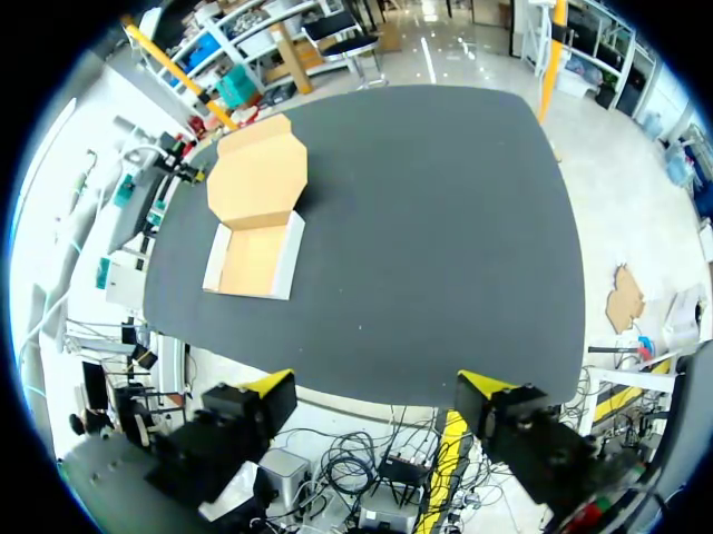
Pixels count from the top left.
(1) What's the camera's distance to the box at (254, 217)?
Solution: 37.6 cm
(2) Out of the spot at pixel (189, 236) and the spot at pixel (423, 264), which is closer in?
Solution: the spot at pixel (423, 264)
(3) What's the depth of the spot at pixel (545, 137) in this frame?
Solution: 31.8 cm
(4) I'd like the distance from the camera to the spot at pixel (261, 130).
Solution: 30.9 cm
(5) What's the camera's distance to the spot at pixel (225, 379)?
Solution: 123.3 cm
(6) Camera distance of the spot at pixel (187, 274)?
Solution: 46.0 cm
